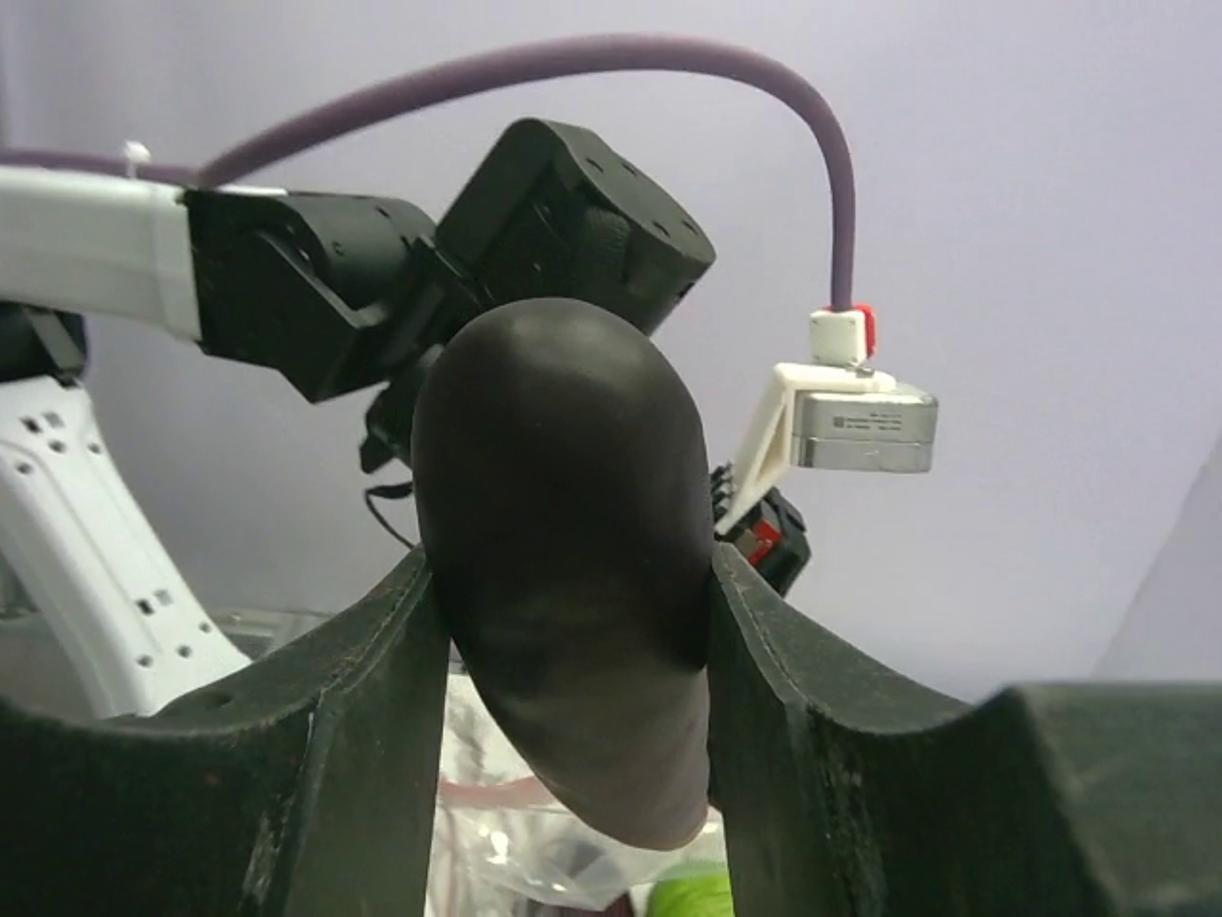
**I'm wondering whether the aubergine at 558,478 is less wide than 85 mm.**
yes

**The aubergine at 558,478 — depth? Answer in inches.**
4.0

